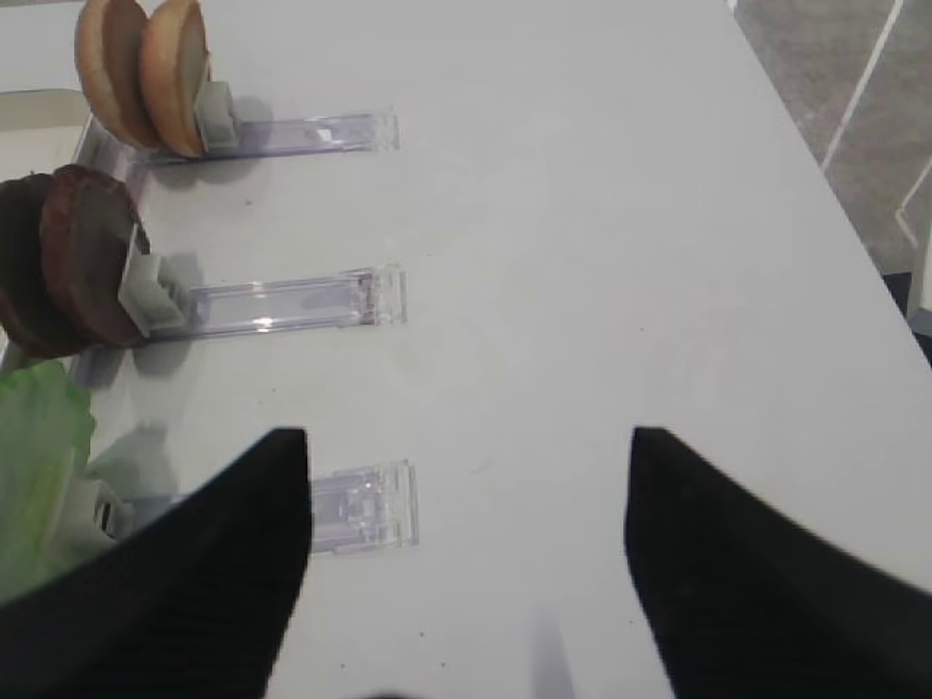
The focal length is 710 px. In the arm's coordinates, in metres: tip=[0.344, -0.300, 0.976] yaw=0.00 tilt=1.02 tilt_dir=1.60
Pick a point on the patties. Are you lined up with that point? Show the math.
Patties: at (80, 278)
Where the gripper would land, going straight down: (486, 690)
Error right in the picture ~ -0.179 m
Error up in the picture ~ 0.156 m
Picture right, in the arm's axes = (cos(yaw), sin(yaw)) = (cos(0.00), sin(0.00)) = (1.000, 0.000)
Picture up, in the arm's axes = (-sin(yaw), cos(yaw)) = (0.000, 1.000)
Move = error right * picture right + error up * picture up = -0.179 * (1.000, 0.000) + 0.156 * (0.000, 1.000) = (-0.179, 0.156) m
Target = tip + move = (0.344, -0.300) + (-0.179, 0.156) = (0.165, -0.144) m
Distance to move = sqrt((-0.179)**2 + 0.156**2) = 0.237 m
Lined up (within 0.02 m)? 0.237 >= 0.02, so no
